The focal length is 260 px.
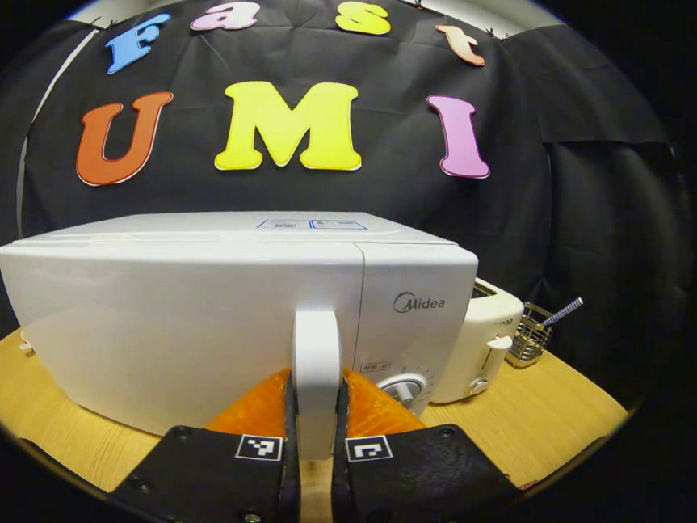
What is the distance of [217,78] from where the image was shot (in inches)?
16.76

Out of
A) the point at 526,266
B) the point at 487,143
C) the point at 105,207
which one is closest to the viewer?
the point at 105,207

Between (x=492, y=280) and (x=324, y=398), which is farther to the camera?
(x=492, y=280)

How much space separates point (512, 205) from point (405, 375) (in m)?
0.711

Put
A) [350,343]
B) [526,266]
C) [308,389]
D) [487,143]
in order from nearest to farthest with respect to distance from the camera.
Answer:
[308,389] → [350,343] → [487,143] → [526,266]

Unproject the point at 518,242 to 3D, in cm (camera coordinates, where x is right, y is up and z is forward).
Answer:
(51.9, 6.4, 65.8)

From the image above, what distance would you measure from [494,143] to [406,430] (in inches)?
32.15

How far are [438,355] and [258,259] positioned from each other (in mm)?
127

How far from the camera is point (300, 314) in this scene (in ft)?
0.395

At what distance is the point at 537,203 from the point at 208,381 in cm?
91.9

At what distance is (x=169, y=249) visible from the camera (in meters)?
0.106

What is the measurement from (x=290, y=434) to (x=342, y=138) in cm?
61.9

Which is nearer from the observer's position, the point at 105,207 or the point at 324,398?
the point at 324,398

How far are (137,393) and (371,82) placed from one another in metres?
0.801

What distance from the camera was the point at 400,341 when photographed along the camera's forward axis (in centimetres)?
13.8

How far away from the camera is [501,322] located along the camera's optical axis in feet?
0.771

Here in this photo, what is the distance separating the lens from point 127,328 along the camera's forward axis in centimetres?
10.5

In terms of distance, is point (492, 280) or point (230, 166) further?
point (492, 280)

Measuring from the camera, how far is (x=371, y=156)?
0.568 metres

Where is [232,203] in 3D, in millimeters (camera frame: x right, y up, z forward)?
(-253, 146, 513)

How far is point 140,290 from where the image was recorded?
10.3 centimetres

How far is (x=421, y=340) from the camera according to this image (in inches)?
5.55

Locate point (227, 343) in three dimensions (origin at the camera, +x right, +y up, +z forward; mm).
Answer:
(-63, -50, 120)
